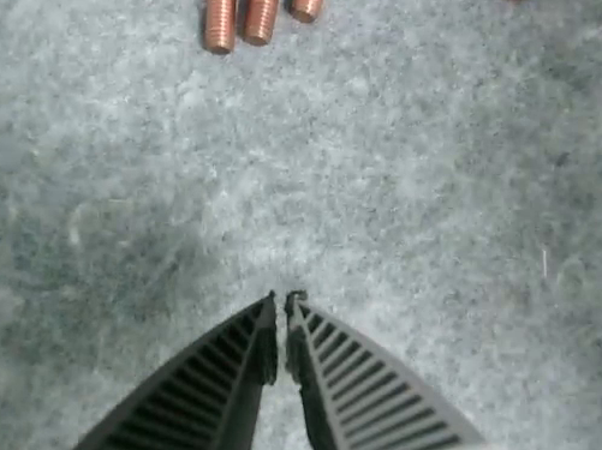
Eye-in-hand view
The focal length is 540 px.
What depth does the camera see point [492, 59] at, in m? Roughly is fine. 0.19
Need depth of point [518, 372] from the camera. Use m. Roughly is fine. 0.17
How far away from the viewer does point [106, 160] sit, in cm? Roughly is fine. 17
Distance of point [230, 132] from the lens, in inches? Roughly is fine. 7
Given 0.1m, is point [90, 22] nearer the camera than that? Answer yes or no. no
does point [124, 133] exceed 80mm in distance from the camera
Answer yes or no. yes
